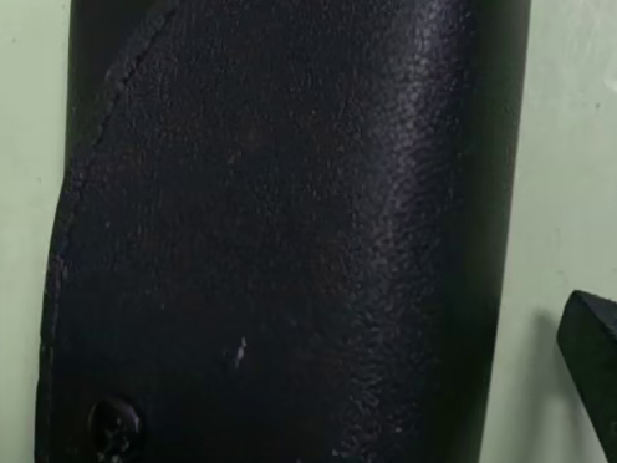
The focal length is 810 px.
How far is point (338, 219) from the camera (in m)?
0.11
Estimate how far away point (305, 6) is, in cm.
10.6
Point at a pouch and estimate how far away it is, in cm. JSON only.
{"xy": [268, 335], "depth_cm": 11.0}
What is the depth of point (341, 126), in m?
0.10
